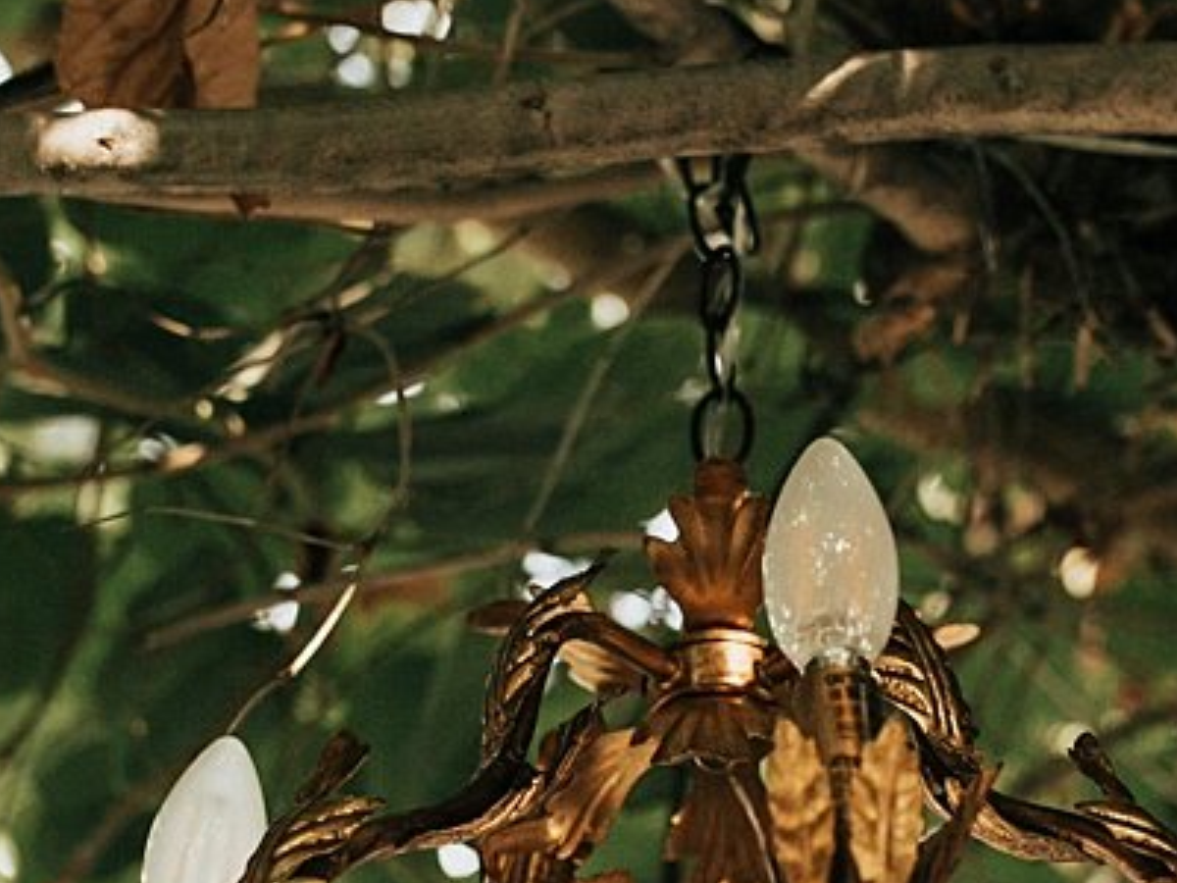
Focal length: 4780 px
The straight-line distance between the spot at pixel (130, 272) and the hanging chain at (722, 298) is 0.39 m.
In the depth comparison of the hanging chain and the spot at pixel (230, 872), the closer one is the spot at pixel (230, 872).
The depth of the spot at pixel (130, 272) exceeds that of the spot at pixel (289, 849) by 0.54 m.
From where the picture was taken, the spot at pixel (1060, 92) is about 1.52 m away.
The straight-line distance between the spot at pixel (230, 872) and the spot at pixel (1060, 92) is 0.41 m.
